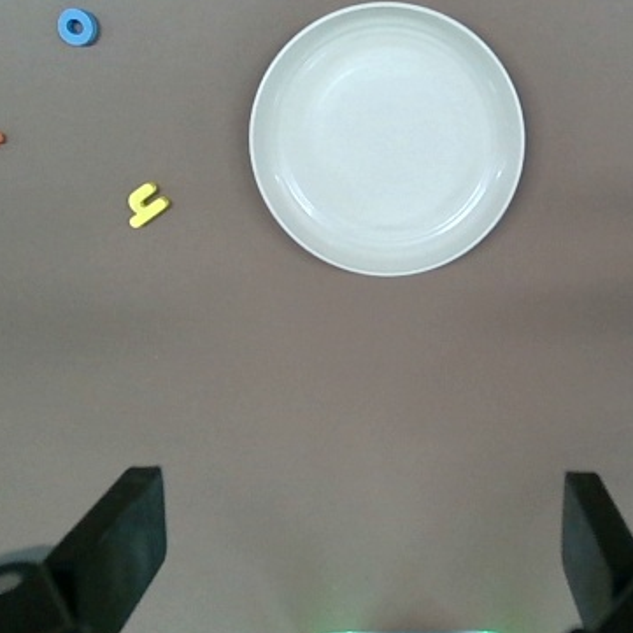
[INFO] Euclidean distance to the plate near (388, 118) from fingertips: 0.372m
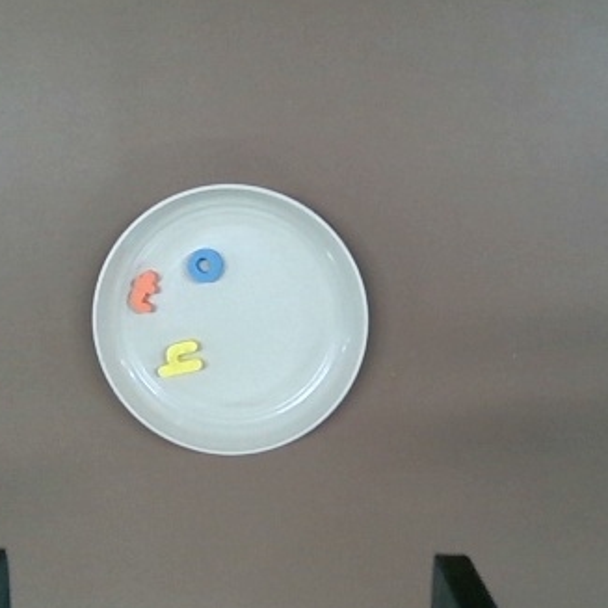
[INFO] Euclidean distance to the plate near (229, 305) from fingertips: 0.379m
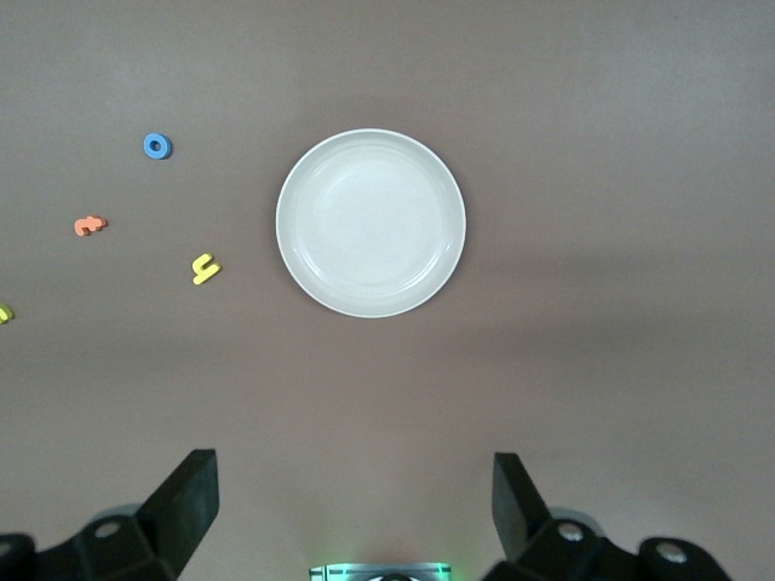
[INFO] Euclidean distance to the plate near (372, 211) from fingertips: 0.372m
